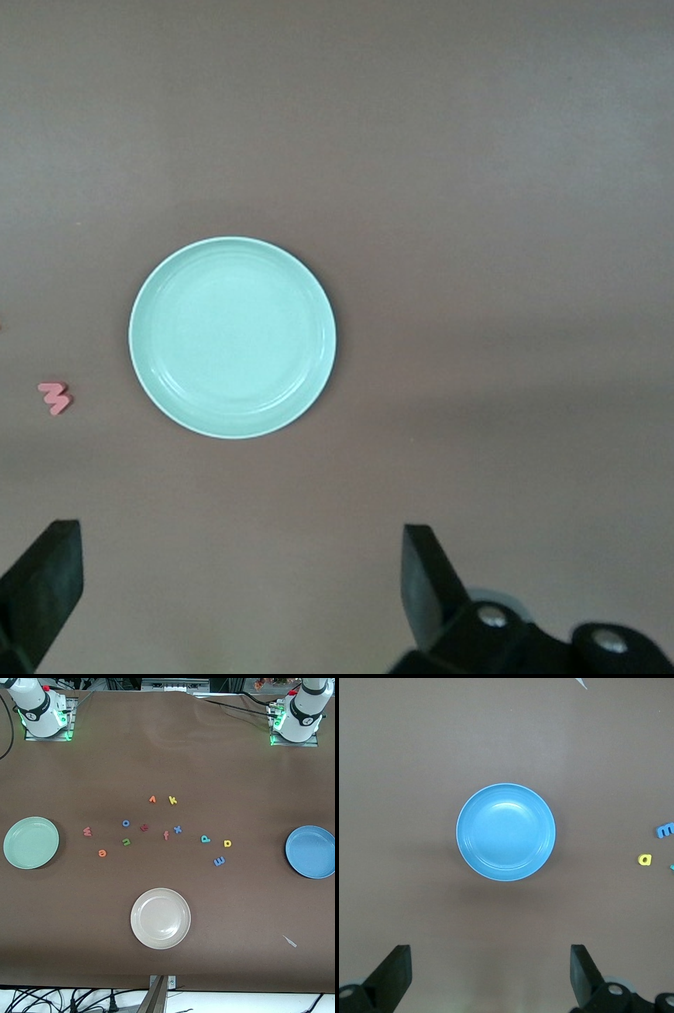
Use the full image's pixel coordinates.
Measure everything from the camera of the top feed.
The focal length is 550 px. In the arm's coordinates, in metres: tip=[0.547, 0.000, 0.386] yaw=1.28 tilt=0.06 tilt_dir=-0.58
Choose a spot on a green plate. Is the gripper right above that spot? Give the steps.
Green plate: pixel (233, 337)
Going straight down, the gripper lands at: (274, 329)
Gap right in the image ≈ -0.041 m
Gap up in the image ≈ -0.008 m
Image right, in the arm's axes = (cos(yaw), sin(yaw)) = (cos(1.28), sin(1.28)) = (0.287, 0.958)
Image up, in the arm's axes = (-sin(yaw), cos(yaw)) = (-0.958, 0.287)
Move = gap right * image right + gap up * image up = -0.041 * (0.287, 0.958) + (-0.008) * (-0.958, 0.287) = (-0.004, -0.042) m
Target = tip + move = (0.547, 0.000) + (-0.004, -0.042) = (0.543, -0.042) m
Length of the move = sqrt((-0.004)^2 + (-0.042)^2) = 0.042 m
Lined up (within 0.02 m)? 0.042 >= 0.02, so no
